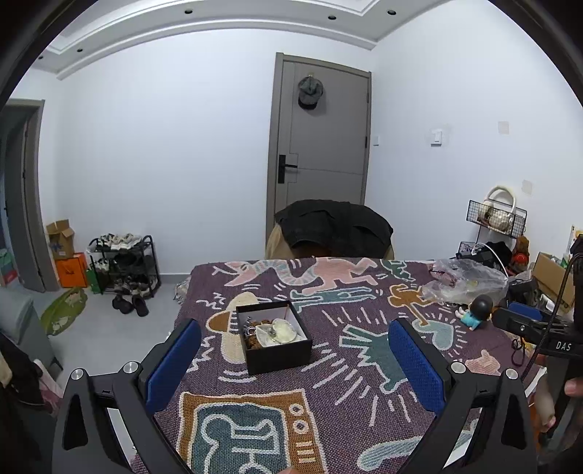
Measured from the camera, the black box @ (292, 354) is 320 mm away.
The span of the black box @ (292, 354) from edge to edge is 109 mm.
